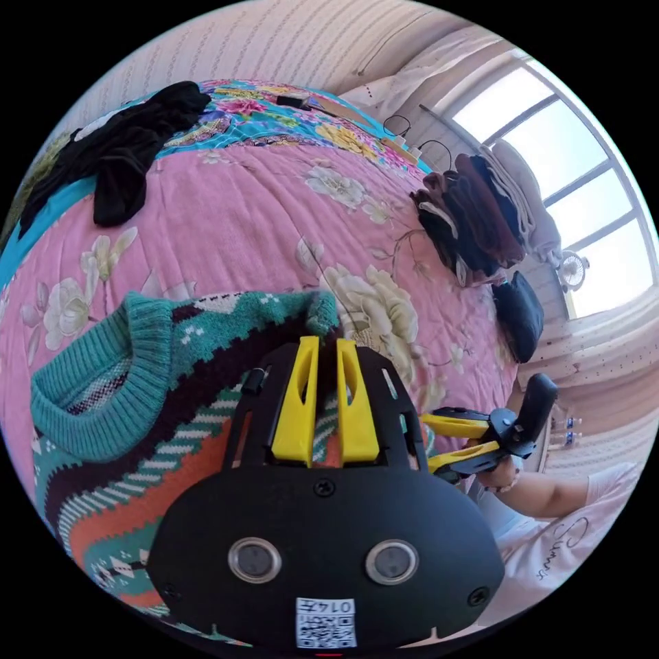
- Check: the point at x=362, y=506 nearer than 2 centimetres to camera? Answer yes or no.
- no
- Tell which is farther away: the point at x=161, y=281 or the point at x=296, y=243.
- the point at x=296, y=243
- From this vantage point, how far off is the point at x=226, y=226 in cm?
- 16.0 centimetres
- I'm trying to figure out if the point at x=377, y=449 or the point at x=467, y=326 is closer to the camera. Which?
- the point at x=377, y=449
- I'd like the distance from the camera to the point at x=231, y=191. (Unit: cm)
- 17.0 centimetres
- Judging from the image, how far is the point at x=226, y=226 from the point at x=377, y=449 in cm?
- 21.9 centimetres
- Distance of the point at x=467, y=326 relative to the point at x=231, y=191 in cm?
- 43.6 centimetres
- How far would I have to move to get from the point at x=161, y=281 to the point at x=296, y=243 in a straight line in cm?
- 13.9 centimetres
